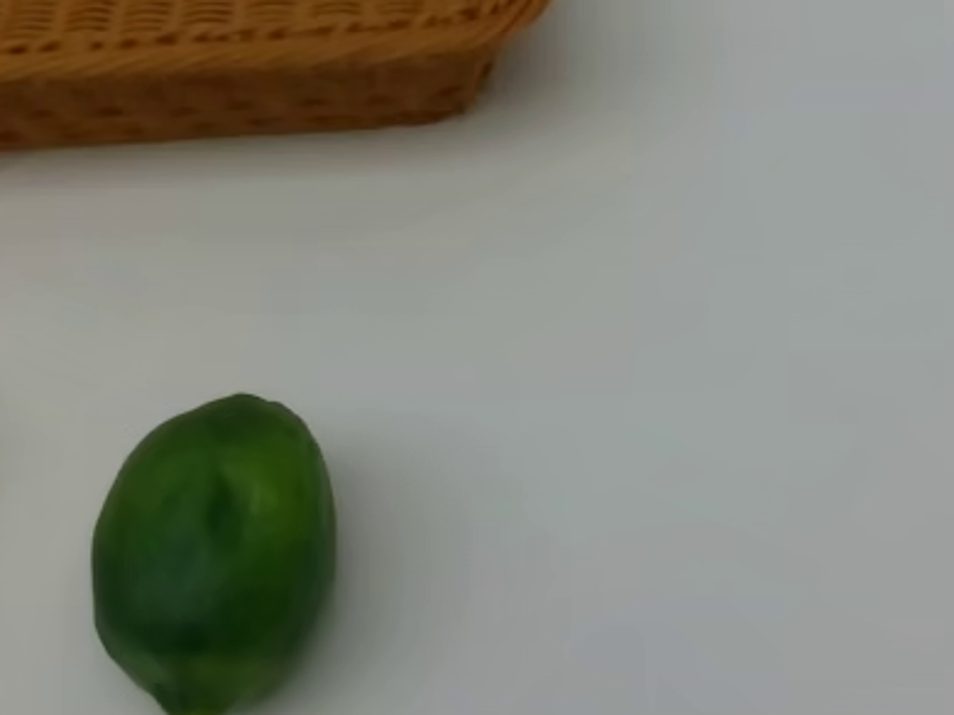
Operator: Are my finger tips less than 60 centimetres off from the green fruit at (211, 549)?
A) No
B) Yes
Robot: B) Yes
